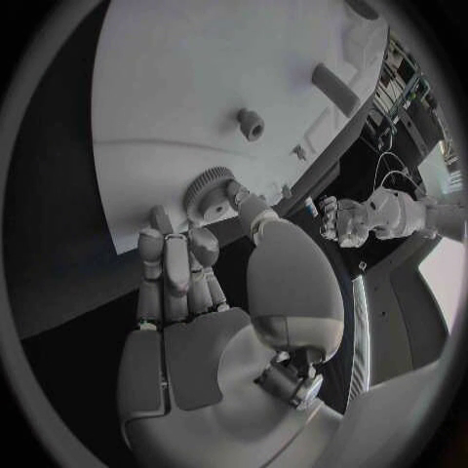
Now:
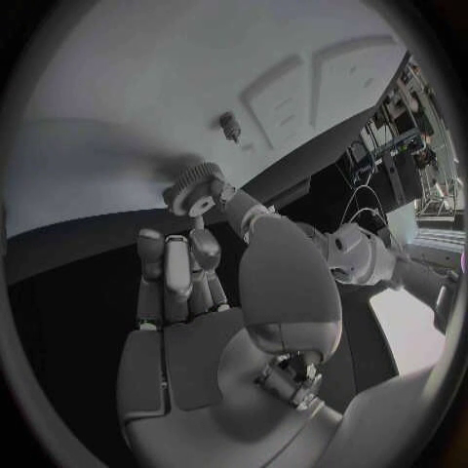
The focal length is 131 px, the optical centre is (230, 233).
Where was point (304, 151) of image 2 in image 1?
[333, 144]
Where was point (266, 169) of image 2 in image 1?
[310, 166]
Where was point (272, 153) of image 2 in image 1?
[314, 155]
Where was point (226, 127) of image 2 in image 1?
[299, 151]
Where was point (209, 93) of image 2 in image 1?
[294, 138]
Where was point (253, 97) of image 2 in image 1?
[311, 134]
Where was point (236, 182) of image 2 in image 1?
[292, 182]
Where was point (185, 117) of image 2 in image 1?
[283, 151]
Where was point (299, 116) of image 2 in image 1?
[329, 129]
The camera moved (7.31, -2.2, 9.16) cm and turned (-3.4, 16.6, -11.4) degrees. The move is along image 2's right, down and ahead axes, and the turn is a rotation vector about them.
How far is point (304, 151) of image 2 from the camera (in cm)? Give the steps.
Same point in image 1: (333, 144)
Lens distortion: too large to triangulate
Depth ≈ 23.0 cm
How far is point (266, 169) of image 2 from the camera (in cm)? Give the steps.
Same point in image 1: (310, 166)
Lens distortion: too large to triangulate
Depth ≈ 24.5 cm
